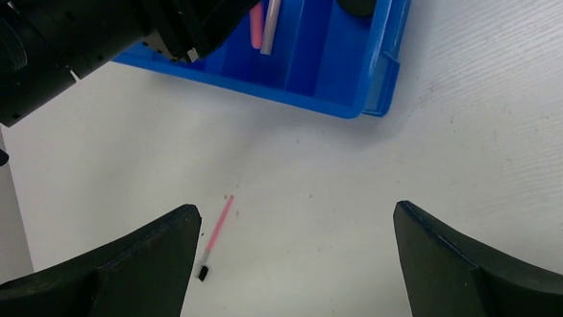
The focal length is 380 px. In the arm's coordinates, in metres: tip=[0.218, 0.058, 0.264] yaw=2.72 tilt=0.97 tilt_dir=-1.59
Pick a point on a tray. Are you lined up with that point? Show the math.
Tray: pixel (316, 70)
Going straight down, the gripper lands at: (432, 176)
Offset right in the image ~ -0.115 m
Offset up in the image ~ 0.110 m
Image right, in the arm's axes = (cos(yaw), sin(yaw)) = (cos(2.72), sin(2.72)) = (-0.912, 0.409)
Image up, in the arm's axes = (-sin(yaw), cos(yaw)) = (-0.409, -0.912)
Move = offset right * image right + offset up * image up = -0.115 * (-0.912, 0.409) + 0.110 * (-0.409, -0.912) = (0.060, -0.147) m
Target = tip + move = (0.218, 0.058) + (0.060, -0.147) = (0.278, -0.089) m
Distance to move = sqrt(0.060**2 + (-0.147)**2) = 0.159 m
Lined up (within 0.02 m)? 0.159 >= 0.02, so no
